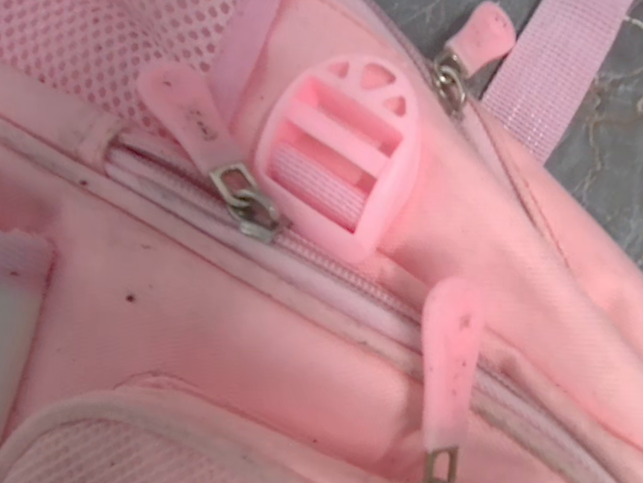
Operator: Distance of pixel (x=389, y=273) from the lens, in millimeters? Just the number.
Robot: 108
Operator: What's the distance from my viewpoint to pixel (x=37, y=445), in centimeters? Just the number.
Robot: 11.1
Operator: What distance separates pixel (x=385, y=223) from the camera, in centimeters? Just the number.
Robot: 10.8
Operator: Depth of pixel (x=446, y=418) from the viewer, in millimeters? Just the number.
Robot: 89
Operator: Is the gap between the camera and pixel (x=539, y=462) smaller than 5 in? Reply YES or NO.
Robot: YES.
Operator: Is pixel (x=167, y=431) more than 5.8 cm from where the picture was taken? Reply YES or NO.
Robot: YES.
